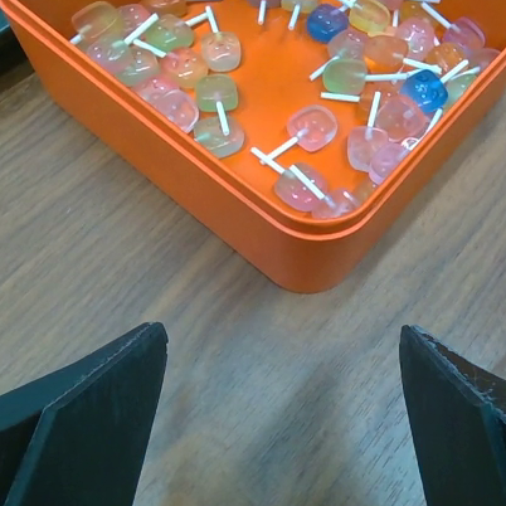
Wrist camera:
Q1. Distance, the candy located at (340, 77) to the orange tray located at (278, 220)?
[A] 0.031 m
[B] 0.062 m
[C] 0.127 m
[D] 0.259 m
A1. [C]

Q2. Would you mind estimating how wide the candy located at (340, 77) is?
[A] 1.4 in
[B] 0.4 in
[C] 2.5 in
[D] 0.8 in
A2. [D]

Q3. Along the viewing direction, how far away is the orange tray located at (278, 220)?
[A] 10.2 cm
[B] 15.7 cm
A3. [B]

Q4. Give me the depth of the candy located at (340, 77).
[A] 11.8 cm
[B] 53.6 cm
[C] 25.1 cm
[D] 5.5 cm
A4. [C]

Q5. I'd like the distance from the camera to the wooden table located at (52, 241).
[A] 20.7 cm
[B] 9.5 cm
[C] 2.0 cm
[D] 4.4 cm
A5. [A]

